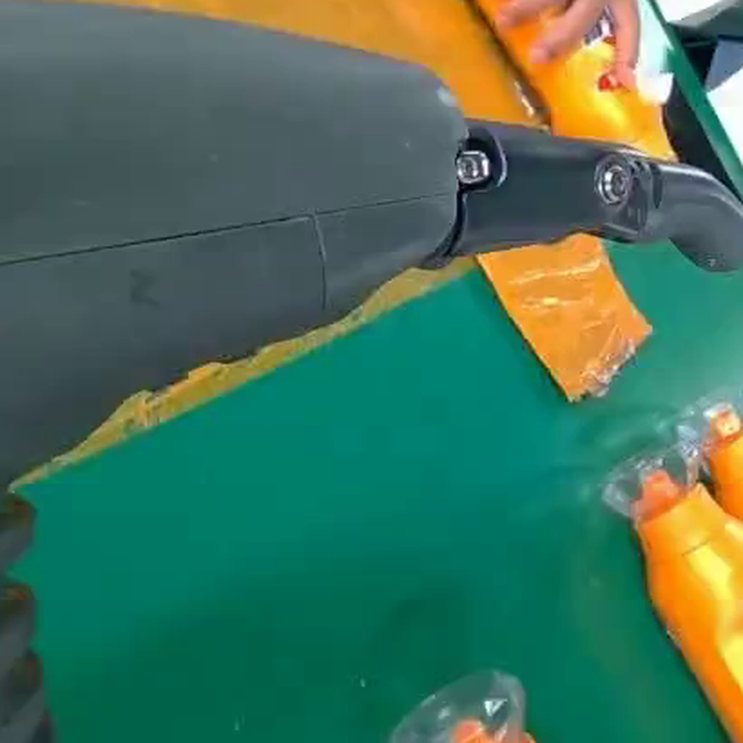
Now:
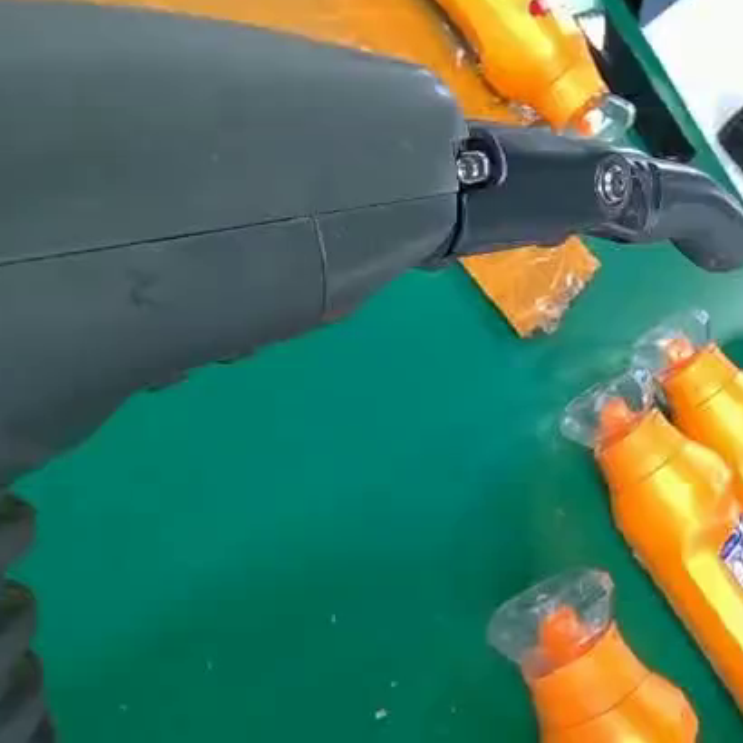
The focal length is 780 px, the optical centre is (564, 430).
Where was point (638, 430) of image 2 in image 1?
[681, 505]
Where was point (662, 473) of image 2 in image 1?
[702, 551]
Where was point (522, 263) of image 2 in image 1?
[576, 327]
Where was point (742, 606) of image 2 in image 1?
out of view
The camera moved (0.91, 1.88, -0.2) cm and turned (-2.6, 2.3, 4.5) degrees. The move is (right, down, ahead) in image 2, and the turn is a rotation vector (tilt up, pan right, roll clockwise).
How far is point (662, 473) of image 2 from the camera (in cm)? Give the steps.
Same point in image 1: (702, 551)
Lens distortion: small
Without the rotation = (702, 551) rotated by (2.6, -2.3, -4.5) degrees = (677, 505)
Disparity in y = 505 − 473 = 32 px
Pixels from centre = 505 − 430 = 75 px
Depth = (focal length × move down − pixels from centre × move ahead) / disparity = (780 × 1.88 − 75 × (-0.2)) / 32 = (1466.4 − (-15)) / 32 = 1481.4 / 32 = 46.3 cm
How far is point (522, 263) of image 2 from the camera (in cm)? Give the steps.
Same point in image 1: (576, 327)
Lens distortion: small
Without the rotation = (576, 327) rotated by (2.6, -2.3, -4.5) degrees = (535, 291)
Disparity in y = 291 − 263 = 28 px
Pixels from centre = 291 − 430 = -139 px
Depth = (focal length × move down − pixels from centre × move ahead) / disparity = (780 × 1.88 − (-139) × (-0.2)) / 28 = (1466.4 − 27.8) / 28 = 1438.6 / 28 = 51.4 cm
